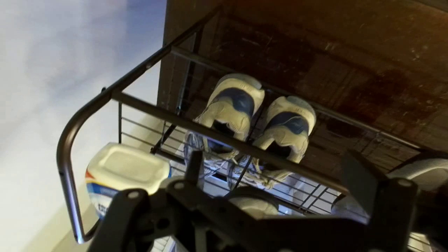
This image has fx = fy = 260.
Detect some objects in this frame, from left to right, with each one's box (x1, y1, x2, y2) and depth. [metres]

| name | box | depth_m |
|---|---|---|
| white plastic container | [85, 143, 170, 218] | 0.345 |
| beige and blue sneaker | [184, 74, 265, 176] | 0.431 |
| beige and blue sneaker | [227, 96, 316, 189] | 0.457 |

